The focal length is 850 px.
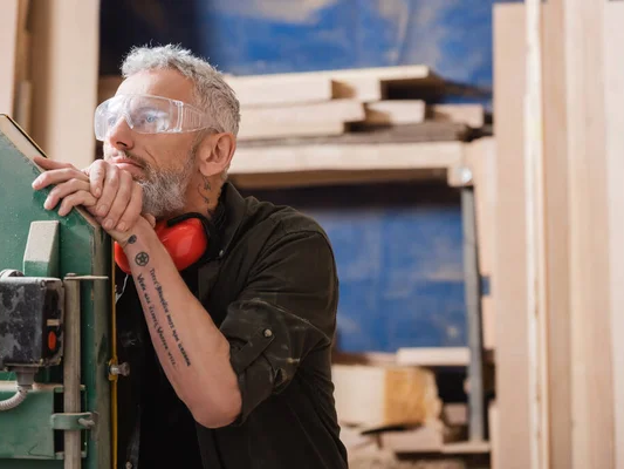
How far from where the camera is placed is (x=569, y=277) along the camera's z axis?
10.1 feet

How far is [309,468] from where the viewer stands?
6.11 ft

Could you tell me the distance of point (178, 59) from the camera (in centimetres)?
201

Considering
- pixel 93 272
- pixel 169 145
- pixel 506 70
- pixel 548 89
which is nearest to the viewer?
pixel 93 272

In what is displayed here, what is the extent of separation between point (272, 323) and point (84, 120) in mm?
2541

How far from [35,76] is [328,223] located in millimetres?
1579

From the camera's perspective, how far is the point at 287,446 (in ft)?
6.03

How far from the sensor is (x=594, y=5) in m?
2.86

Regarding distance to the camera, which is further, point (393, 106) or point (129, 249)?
point (393, 106)

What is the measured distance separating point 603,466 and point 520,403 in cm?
90

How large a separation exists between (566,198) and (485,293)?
3.45ft

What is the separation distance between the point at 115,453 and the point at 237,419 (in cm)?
24

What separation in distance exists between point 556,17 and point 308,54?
140 cm

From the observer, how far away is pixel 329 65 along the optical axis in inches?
169

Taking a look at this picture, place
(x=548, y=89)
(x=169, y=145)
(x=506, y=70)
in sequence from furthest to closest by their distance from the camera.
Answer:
1. (x=506, y=70)
2. (x=548, y=89)
3. (x=169, y=145)

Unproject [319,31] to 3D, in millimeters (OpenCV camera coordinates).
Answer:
(35, -1026, 4310)

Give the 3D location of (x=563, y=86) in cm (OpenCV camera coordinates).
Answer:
(94, -55, 321)

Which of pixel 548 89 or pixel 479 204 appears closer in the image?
pixel 548 89

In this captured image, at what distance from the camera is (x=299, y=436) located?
1.86m

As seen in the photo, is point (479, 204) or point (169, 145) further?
point (479, 204)

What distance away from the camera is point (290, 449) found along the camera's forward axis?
1.84 metres

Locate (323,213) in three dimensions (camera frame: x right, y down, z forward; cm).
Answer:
(6, -10, 432)

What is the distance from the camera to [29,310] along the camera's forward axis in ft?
4.47
